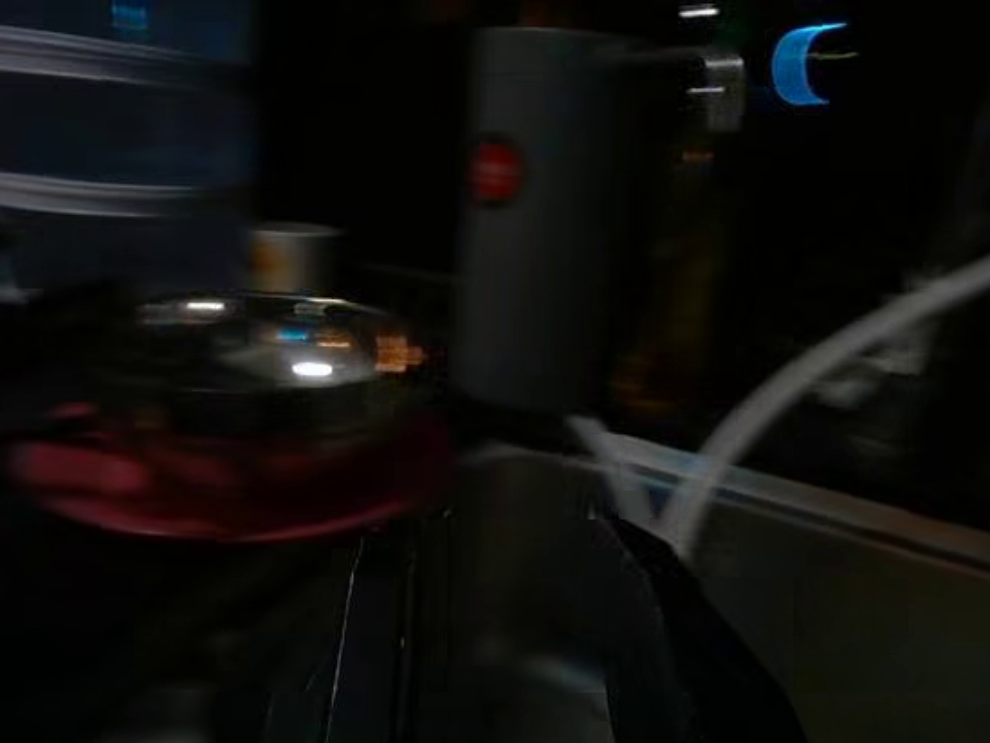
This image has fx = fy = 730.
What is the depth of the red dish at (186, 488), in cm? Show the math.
Actual size ~ 18.5 cm
Opposite edges: (32, 497), (447, 474)
Size in pixels = sqrt((447 - 32)**2 + (497 - 474)**2) = 416 px
Distance from the camera = focal length * actual size / size in pixels = 730 * 18.5 / 416 = 32.5 cm
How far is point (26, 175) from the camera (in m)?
0.610
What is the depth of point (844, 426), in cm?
50.5
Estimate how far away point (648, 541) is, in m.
0.097
